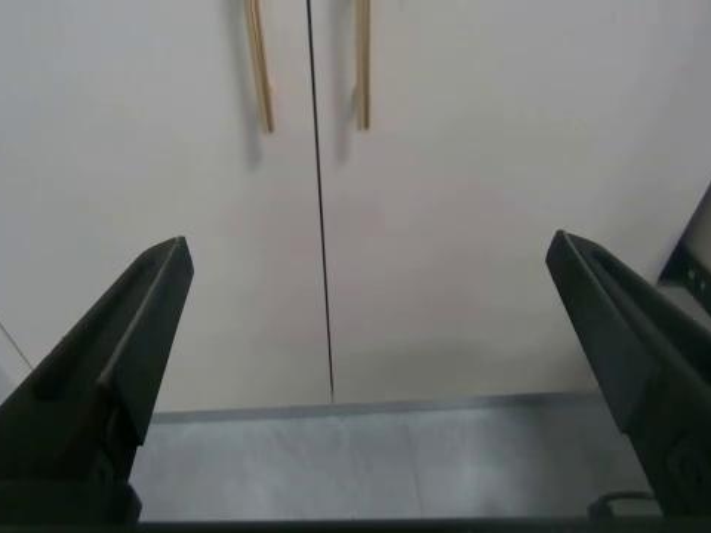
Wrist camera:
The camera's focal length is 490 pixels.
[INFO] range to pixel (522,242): 511mm.
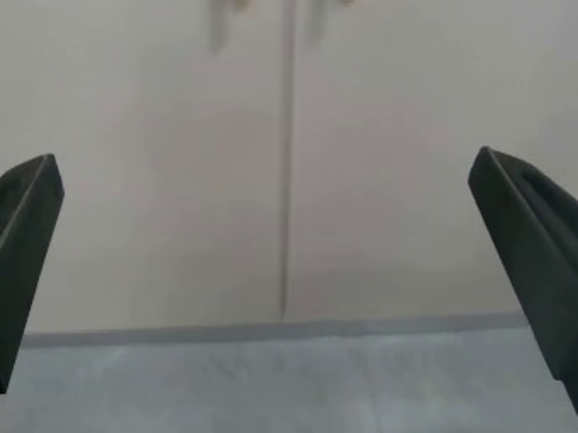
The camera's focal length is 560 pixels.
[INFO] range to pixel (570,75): 505mm.
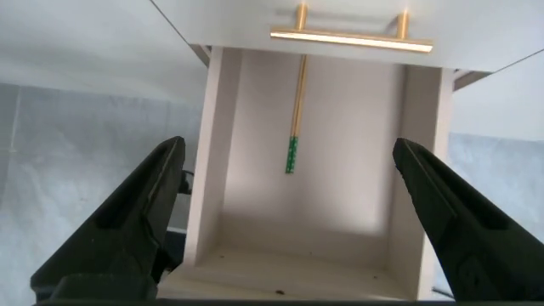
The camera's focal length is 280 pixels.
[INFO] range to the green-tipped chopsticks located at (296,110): 486mm.
